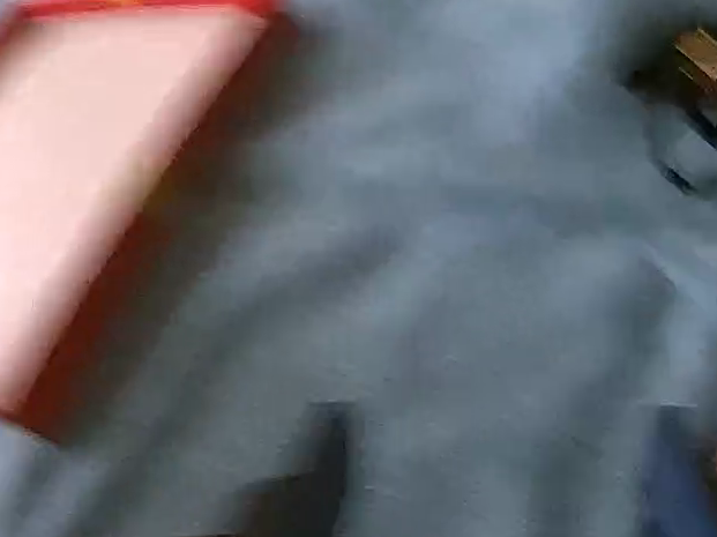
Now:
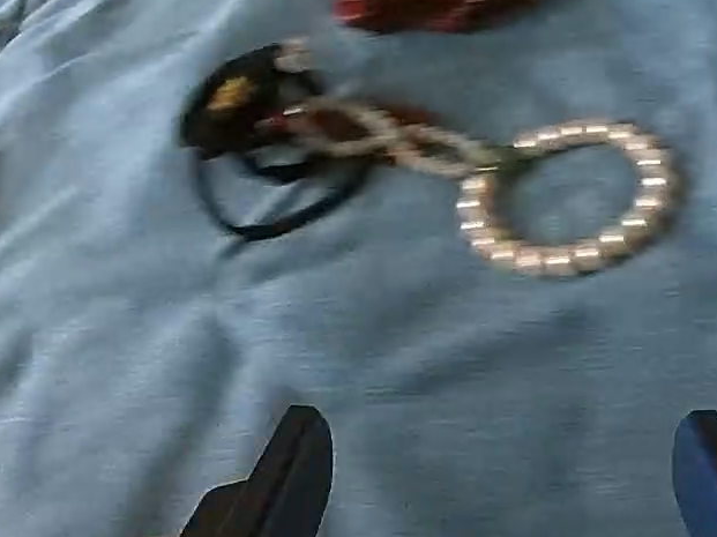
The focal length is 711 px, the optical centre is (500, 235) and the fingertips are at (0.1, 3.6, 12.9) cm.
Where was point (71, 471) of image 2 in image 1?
[470, 383]
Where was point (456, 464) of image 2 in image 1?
out of view
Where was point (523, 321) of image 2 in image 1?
out of view
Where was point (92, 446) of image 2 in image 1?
[501, 361]
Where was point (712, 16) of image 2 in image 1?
out of view
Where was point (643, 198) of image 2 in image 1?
out of view
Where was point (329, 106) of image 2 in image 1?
out of view
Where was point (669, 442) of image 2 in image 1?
out of view
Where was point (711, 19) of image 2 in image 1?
out of view
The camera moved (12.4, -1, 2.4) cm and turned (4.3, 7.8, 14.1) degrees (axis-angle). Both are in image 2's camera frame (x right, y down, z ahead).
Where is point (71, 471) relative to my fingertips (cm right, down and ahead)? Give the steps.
Match in image 1: (470, 383)
Lens distortion: too large to triangulate
Depth by eye ≈ 20.5 cm
Right of the camera ≈ -15.0 cm
Down from the camera ≈ 8.2 cm
Offset = (right, down, depth) - fingertips = (-15.0, 8.2, 20.5) - (0.1, 3.6, 12.9) = (-15.1, 4.6, 7.6) cm
Between the fingers? no
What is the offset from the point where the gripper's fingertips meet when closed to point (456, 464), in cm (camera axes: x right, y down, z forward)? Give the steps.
Match in image 1: out of view, so can't triangulate
Depth by eye ≈ 18.7 cm
Right of the camera ≈ -1.2 cm
Down from the camera ≈ 6.3 cm
Offset = (right, down, depth) - fingertips = (-1.2, 6.3, 18.7) - (0.1, 3.6, 12.9) = (-1.3, 2.7, 5.8) cm
Between the fingers? no
